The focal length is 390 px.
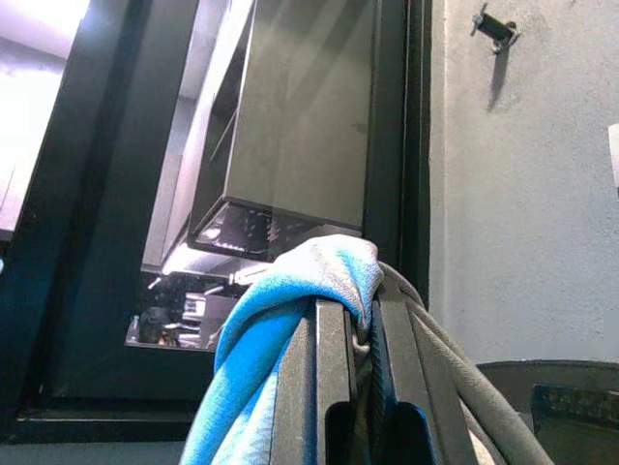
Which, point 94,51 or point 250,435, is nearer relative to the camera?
point 250,435

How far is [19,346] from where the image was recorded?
46.0cm

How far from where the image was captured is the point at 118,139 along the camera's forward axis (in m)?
0.570

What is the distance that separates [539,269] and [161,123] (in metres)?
0.627

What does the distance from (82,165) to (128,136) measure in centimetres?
8.0

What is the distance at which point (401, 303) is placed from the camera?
0.090m

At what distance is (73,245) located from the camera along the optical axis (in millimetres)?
515

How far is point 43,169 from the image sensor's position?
50.7 centimetres

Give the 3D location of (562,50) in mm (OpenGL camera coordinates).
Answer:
(405, 284, -627)

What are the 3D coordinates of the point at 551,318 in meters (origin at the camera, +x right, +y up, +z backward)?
(0.350, -0.131, -0.565)

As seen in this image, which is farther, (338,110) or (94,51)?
(338,110)

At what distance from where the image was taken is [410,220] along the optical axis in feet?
2.612

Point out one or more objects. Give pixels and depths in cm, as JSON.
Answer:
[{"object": "grey strap", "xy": [485, 394], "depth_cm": 8.3}]

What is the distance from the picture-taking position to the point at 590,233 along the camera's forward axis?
0.539 meters

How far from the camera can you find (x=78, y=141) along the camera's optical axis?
535mm

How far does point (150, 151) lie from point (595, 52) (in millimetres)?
681

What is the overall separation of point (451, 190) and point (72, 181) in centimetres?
67.2
